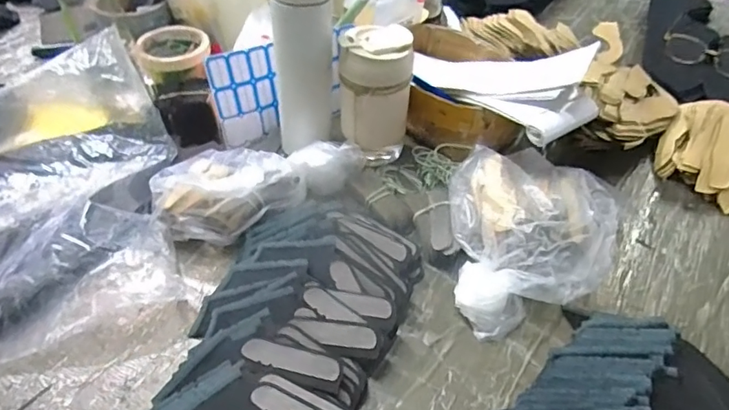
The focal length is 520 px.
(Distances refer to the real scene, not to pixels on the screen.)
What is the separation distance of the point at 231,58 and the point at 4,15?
0.524m

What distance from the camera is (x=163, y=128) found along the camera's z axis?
61.7 centimetres

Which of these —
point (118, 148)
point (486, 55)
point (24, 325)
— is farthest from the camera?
point (486, 55)

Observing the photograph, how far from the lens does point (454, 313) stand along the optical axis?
498mm

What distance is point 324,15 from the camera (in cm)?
53.1

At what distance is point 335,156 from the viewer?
0.576 m

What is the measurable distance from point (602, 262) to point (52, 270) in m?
0.507

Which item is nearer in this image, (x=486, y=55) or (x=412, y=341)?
(x=412, y=341)

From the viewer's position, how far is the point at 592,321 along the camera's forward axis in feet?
1.566

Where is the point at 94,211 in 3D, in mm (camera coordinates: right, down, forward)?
(-279, 7, 536)

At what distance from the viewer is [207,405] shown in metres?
0.412

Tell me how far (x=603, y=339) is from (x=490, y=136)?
10.71 inches

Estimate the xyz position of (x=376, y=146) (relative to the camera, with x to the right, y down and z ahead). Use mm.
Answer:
(14, -69, 614)

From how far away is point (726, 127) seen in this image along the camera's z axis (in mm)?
626

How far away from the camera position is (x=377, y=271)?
496 mm

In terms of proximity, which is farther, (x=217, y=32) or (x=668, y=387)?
(x=217, y=32)

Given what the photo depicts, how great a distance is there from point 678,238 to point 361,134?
0.366m

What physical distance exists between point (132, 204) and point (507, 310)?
0.404m

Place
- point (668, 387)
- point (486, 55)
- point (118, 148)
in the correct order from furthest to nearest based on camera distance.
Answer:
1. point (486, 55)
2. point (118, 148)
3. point (668, 387)

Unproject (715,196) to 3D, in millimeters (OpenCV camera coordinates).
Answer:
(403, -10, 594)

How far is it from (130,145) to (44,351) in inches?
9.57

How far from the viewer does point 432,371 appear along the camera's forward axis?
458 millimetres

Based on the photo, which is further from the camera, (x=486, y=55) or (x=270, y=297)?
(x=486, y=55)
